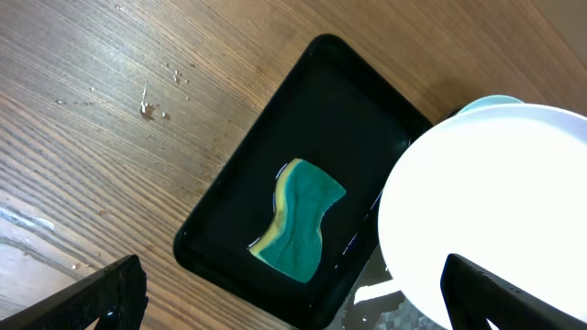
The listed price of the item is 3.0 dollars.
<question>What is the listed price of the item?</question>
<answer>3.0 dollars</answer>
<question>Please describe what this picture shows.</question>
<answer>A black tray holding a green and tan sponge rests on a wooden surface beside a large, round white object, with dark gripper tips visible at the lower edge.</answer>
<question>the depth at the spot at <508, 244>? No need to be exact. Tell me briefly.</question>
<answer>Looks like 24 cm.</answer>
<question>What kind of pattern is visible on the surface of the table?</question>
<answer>The table surface has a streaked wood-grain pattern.</answer>
<question>Does the spot at <26, 281> sit beyond the 20 cm mark from the camera? Write 1 for yes and 0 for no.</question>
<answer>1</answer>
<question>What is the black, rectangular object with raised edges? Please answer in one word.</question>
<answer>Tray</answer>
